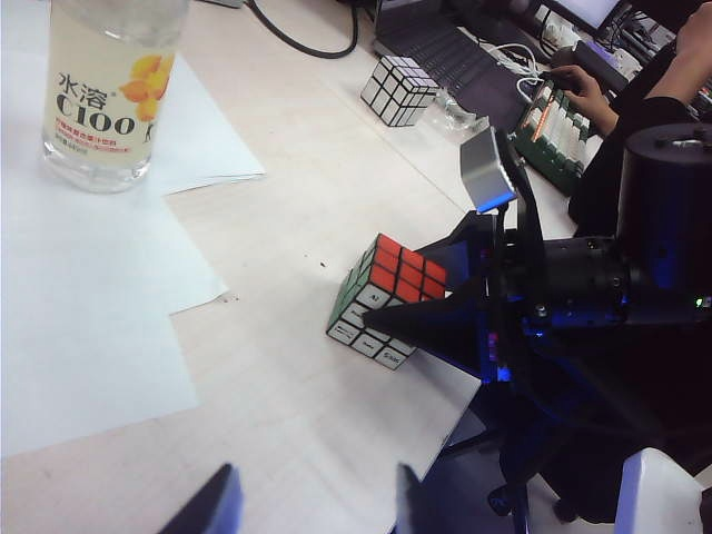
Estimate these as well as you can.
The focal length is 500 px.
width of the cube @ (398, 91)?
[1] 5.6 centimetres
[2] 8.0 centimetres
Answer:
[2] 8.0 centimetres
